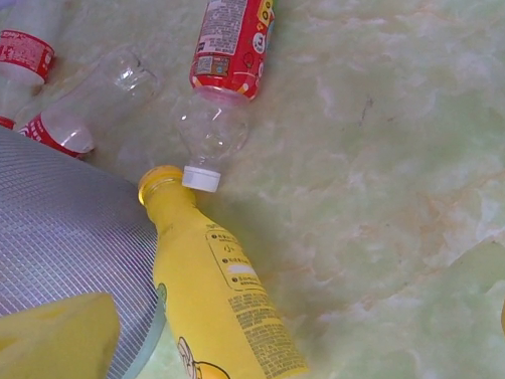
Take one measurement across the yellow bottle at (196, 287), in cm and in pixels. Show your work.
True span ≈ 6.1 cm
Edge pixels: (165, 305), (248, 260)
Apparent span = √((248 - 165)² + (305 - 260)²) = 94 px
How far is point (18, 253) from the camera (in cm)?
22.1
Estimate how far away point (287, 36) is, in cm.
37.7
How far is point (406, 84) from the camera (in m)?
0.309
